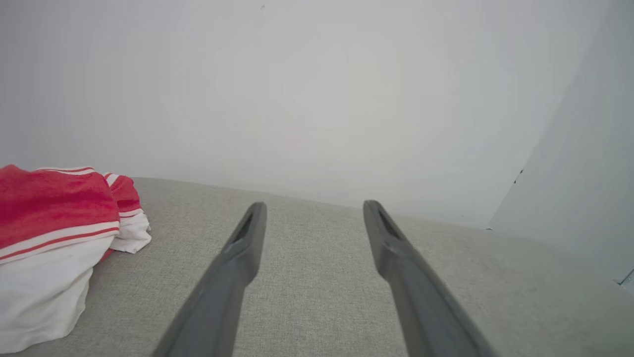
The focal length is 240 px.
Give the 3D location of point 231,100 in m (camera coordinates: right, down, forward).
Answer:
(-0.189, -0.154, 0.532)

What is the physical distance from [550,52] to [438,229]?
0.56 meters

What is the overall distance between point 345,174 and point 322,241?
30.0cm

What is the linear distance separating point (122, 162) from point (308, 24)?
20.32 inches

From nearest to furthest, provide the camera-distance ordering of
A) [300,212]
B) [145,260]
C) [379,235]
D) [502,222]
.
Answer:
[379,235] → [145,260] → [300,212] → [502,222]

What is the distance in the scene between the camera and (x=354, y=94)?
56.5cm

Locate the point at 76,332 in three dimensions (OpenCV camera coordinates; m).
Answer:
(-0.202, 0.135, 0.190)

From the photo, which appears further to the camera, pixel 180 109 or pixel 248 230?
pixel 180 109

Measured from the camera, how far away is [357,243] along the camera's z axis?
0.37m

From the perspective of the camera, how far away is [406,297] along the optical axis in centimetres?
6.6

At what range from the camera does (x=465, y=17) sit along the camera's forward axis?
1.751 ft

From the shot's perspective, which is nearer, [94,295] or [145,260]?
[94,295]

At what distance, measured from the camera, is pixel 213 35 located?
48.4 centimetres

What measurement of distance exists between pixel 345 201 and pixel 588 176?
89.2 centimetres

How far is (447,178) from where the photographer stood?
685 mm

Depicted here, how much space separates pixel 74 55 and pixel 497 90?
952mm

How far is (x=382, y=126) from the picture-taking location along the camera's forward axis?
602 mm

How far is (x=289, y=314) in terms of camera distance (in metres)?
0.24

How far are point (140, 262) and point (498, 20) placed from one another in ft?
2.66

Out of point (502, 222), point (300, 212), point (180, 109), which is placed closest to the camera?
point (300, 212)

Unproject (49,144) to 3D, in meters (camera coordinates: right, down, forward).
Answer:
(-0.594, -0.061, 0.508)

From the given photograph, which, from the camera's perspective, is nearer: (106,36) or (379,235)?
(379,235)

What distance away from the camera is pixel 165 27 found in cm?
46.7
